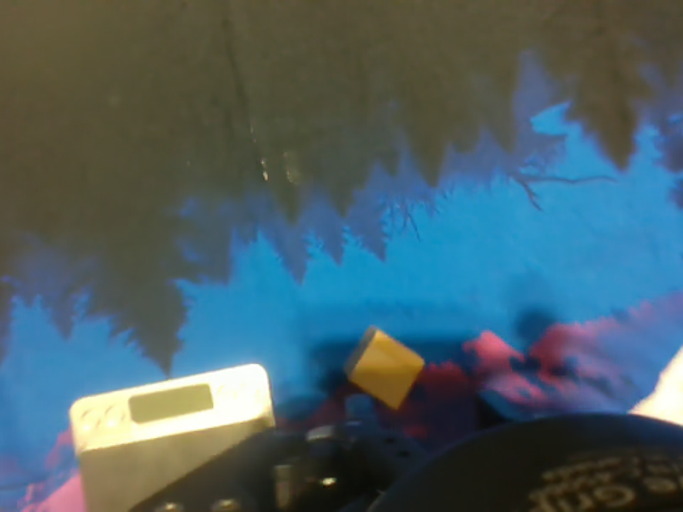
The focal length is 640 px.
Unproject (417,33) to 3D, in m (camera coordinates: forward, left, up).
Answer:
(0.367, -0.043, 0.126)

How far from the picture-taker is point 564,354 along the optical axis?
0.38 metres

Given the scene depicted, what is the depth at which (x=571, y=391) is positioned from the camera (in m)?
0.38

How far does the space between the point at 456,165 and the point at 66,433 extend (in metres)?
0.26

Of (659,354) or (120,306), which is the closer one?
(120,306)

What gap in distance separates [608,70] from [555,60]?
0.103 ft

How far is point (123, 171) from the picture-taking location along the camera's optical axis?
1.155ft

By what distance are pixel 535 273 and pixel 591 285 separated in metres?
0.03

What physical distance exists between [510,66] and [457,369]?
17.6cm

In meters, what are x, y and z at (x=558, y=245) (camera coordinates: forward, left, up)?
(0.376, -0.125, 0.006)

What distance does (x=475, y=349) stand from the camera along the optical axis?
0.37m

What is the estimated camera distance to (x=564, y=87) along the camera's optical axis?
1.236ft

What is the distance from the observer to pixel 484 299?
371 mm

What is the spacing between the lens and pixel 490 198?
37.2 centimetres

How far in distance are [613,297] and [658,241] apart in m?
0.04

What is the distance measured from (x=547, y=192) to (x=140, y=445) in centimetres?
26.8

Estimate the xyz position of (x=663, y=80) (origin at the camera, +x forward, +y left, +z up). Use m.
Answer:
(0.382, -0.186, 0.102)

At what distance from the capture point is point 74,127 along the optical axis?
13.74 inches

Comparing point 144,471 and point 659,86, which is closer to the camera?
point 144,471

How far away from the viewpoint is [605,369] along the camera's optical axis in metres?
0.38

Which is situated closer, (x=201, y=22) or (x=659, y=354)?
(x=201, y=22)
